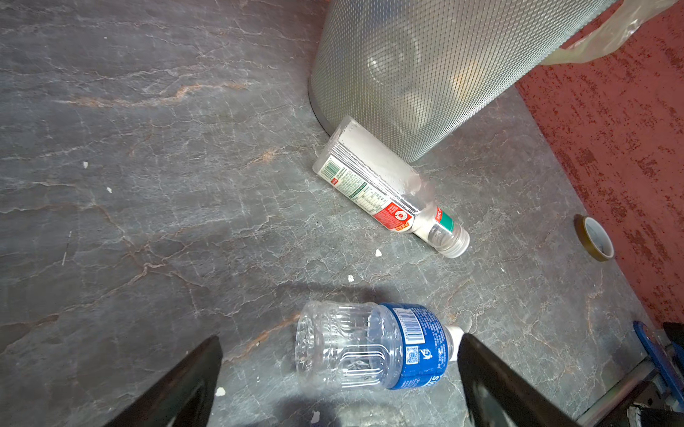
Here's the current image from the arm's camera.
Compute the distance between the fingertips and the bottle at pixel 359,166.
roughly 18.2cm
Compute the distance between the fingertips and the blue label at pixel 426,350.
roughly 13.3cm
